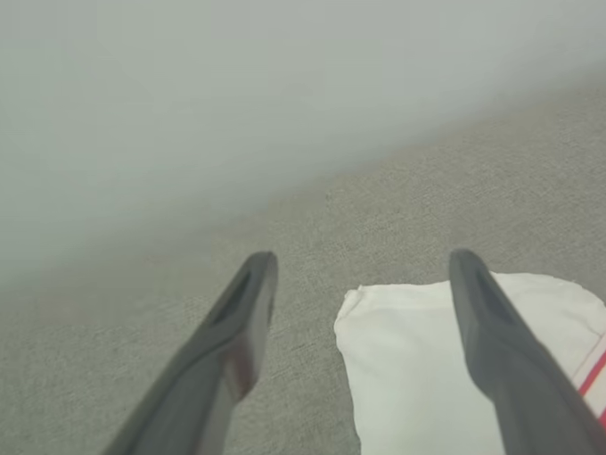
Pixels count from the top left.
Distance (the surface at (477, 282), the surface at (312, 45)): 390 millimetres.
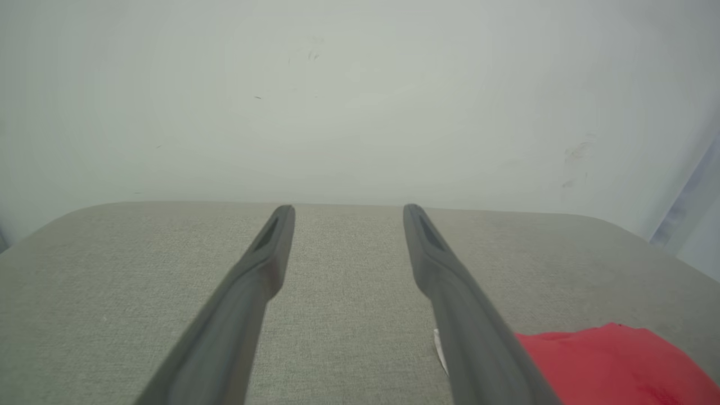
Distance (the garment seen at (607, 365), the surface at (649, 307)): 214 millimetres.
